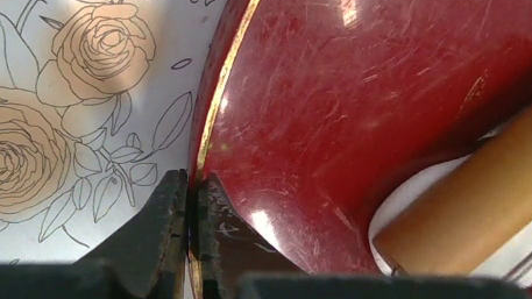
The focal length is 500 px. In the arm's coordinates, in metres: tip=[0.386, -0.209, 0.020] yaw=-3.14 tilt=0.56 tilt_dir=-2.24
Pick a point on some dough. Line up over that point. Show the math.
Dough: pixel (412, 189)
Going straight down, the gripper lands at: (179, 164)
Offset right in the picture ~ 0.087 m
Offset up in the picture ~ -0.023 m
Picture right, in the arm's axes = (cos(yaw), sin(yaw)) = (cos(-3.14), sin(-3.14)) = (-1.000, -0.002)
Picture up, in the arm's axes = (-sin(yaw), cos(yaw)) = (0.002, -1.000)
Move = offset right * picture right + offset up * picture up = 0.087 * (-1.000, -0.002) + (-0.023) * (0.002, -1.000) = (-0.087, 0.023) m
New position = tip + move = (0.386, -0.209) + (-0.087, 0.023) = (0.299, -0.186) m
Distance to move = sqrt((-0.087)**2 + 0.023**2) = 0.090 m
Lined up before moving (within 0.02 m)? 0.090 >= 0.02, so no
